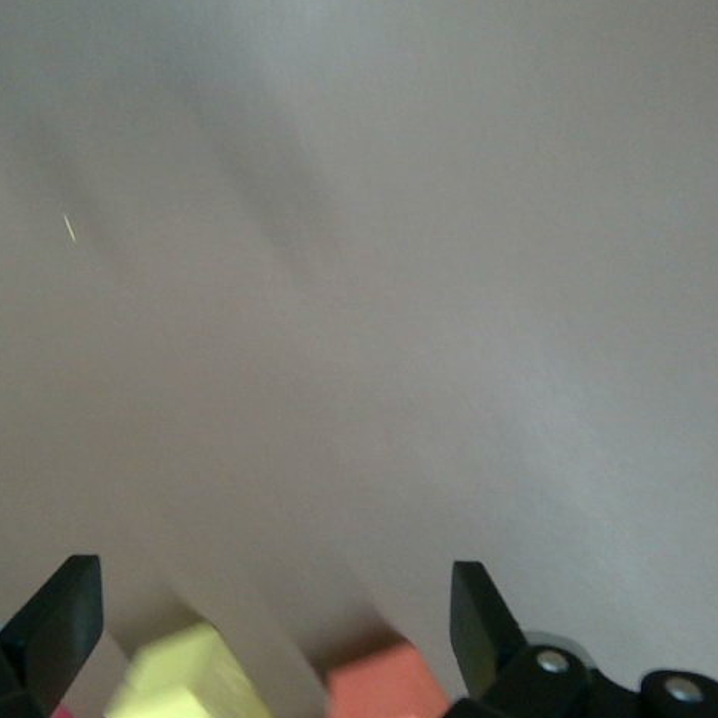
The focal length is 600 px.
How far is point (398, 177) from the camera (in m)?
0.320
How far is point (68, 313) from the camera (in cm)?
35.5
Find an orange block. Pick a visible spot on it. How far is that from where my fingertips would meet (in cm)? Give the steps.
Where the fingertips would meet: pixel (277, 591), depth ≈ 16.4 cm
Orange block: pixel (382, 691), depth ≈ 36.5 cm
Forward = object depth − fingertip depth = 36.5 − 16.4 = 20.1 cm
Right of the fingertips ≈ 5.2 cm
Down from the fingertips ≈ 13.8 cm
Distance = √(forward² + right² + down²) = √(20.1² + 5.2² + 13.8²) = 24.9 cm
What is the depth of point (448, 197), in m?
0.321
